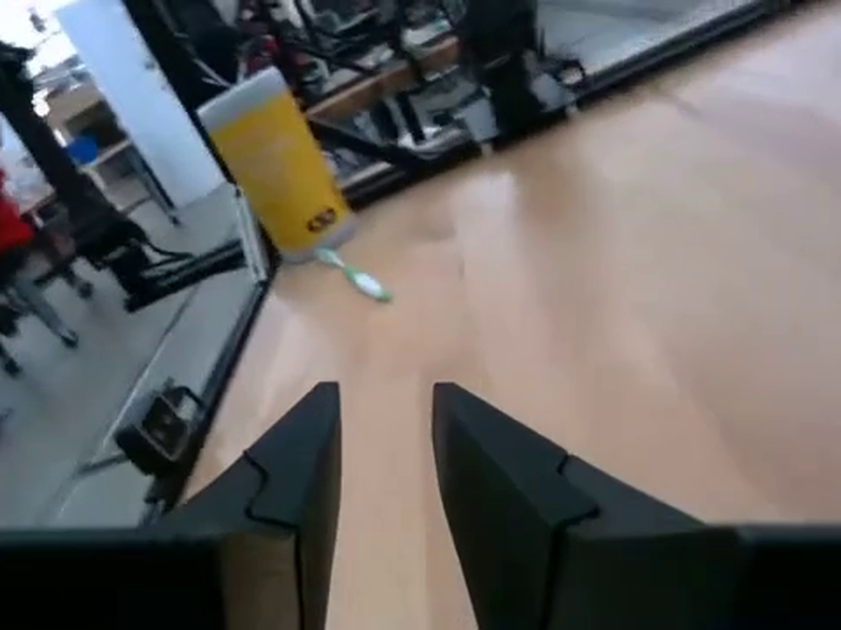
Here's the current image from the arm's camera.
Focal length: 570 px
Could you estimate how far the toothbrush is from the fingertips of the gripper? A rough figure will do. Roughly 0.45 m.
